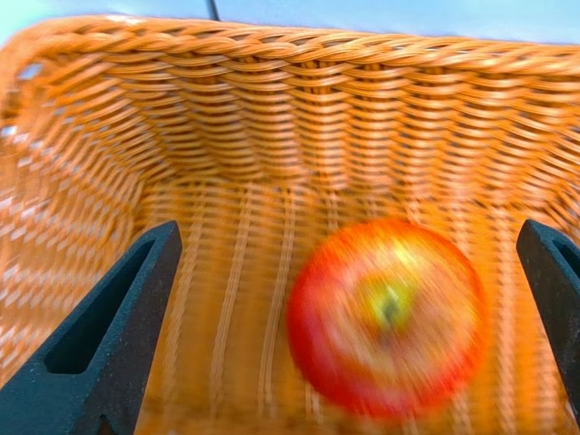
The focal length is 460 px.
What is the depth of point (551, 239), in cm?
10.6
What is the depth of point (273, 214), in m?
0.244
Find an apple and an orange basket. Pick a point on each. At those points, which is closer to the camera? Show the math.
Apple: pixel (387, 321), depth ≈ 16.5 cm
Orange basket: pixel (268, 135), depth ≈ 21.3 cm
Depths: 16.5 < 21.3
Answer: apple
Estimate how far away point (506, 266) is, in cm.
23.4
